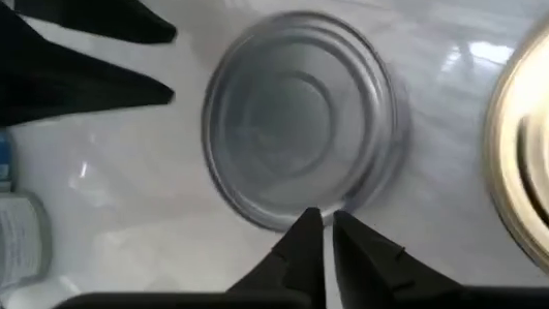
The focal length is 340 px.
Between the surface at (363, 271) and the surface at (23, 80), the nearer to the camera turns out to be the surface at (363, 271).
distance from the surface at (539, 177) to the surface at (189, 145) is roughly 0.172 meters
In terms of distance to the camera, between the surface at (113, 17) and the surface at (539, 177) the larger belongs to the surface at (113, 17).
